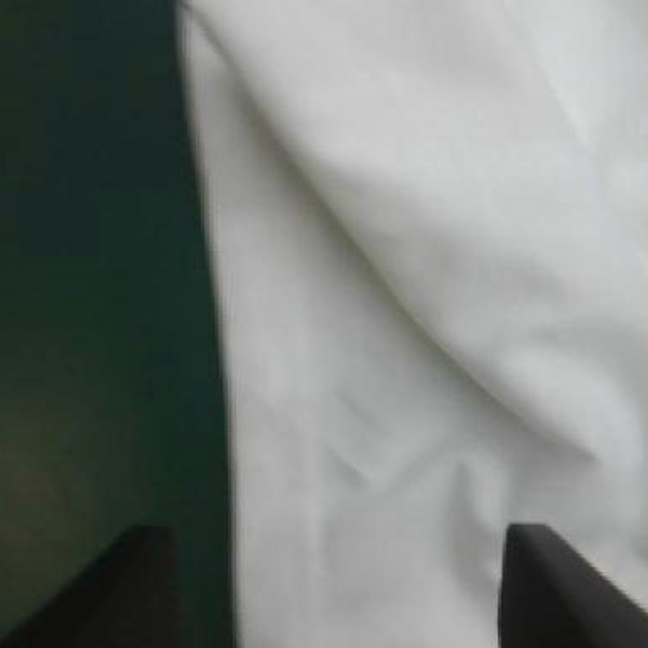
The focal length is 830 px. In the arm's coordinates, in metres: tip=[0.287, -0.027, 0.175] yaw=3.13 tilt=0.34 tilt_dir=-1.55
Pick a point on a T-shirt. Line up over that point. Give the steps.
T-shirt: at (547, 252)
Going straight down, the gripper lands at: (346, 482)
Offset right in the picture ~ 0.047 m
Offset up in the picture ~ 0.054 m
Picture right, in the arm's axes = (cos(yaw), sin(yaw)) = (cos(3.13), sin(3.13)) = (-1.000, 0.012)
Picture up, in the arm's axes = (-sin(yaw), cos(yaw)) = (-0.012, -1.000)
Move = offset right * picture right + offset up * picture up = 0.047 * (-1.000, 0.012) + 0.054 * (-0.012, -1.000) = (-0.048, -0.053) m
Target = tip + move = (0.287, -0.027) + (-0.048, -0.053) = (0.239, -0.080) m
Distance to move = sqrt((-0.048)**2 + (-0.053)**2) = 0.072 m
Lined up before the move (within 0.02 m)? 0.072 >= 0.02, so no
